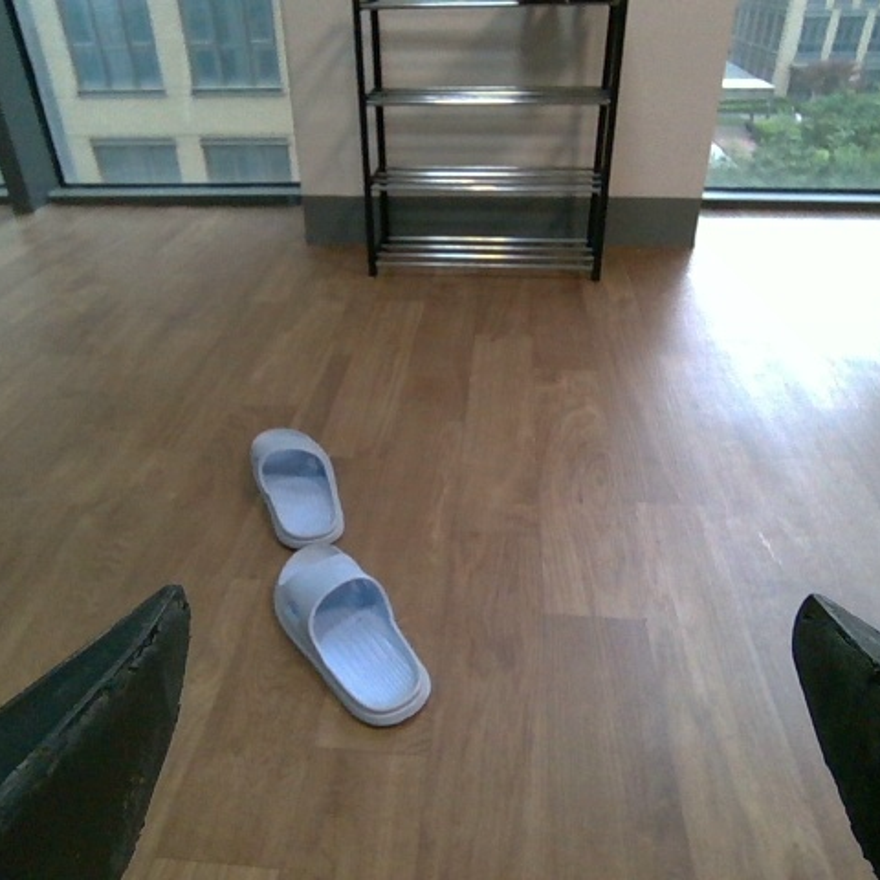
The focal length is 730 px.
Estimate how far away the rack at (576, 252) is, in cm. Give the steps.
Actual span: about 54.4 cm
Opposite edges: (362, 140), (611, 140)
Span in pixels = 611 - 362 = 249 px
Depth = focal length * actual span / span in pixels = 730 * 54.4 / 249 = 159.5 cm
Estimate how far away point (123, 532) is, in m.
0.893
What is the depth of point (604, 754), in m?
0.638
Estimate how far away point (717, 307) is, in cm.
147.4
